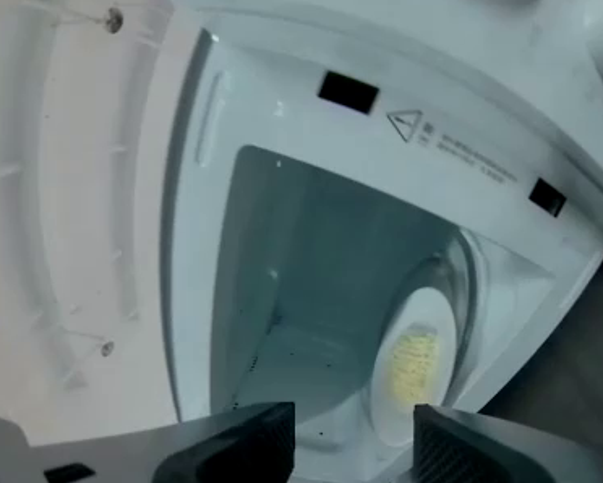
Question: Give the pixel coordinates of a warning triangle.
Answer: (402, 123)

